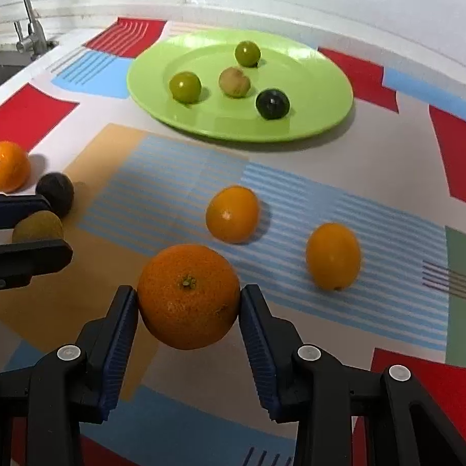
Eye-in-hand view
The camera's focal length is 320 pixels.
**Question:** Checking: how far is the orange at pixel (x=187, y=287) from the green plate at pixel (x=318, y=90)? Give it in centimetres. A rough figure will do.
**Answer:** They're about 25 centimetres apart.

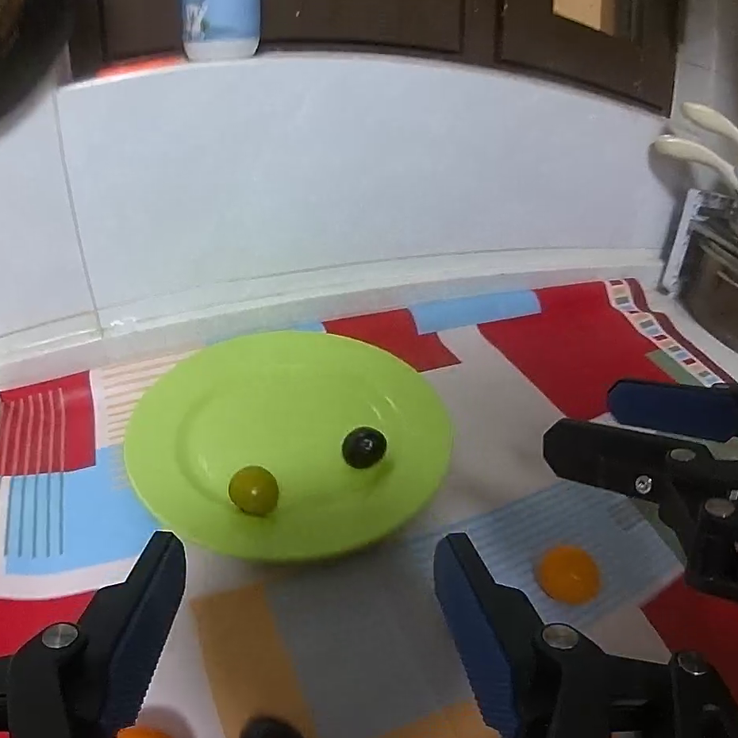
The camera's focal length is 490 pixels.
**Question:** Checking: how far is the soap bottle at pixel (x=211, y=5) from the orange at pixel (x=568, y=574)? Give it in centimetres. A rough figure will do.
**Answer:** They're about 43 centimetres apart.

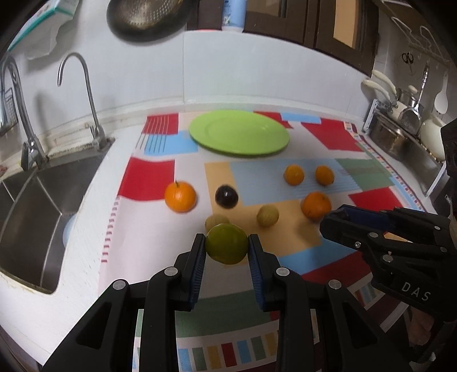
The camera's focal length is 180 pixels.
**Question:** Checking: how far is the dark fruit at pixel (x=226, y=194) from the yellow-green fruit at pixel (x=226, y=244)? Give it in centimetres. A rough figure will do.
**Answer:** They're about 11 centimetres apart.

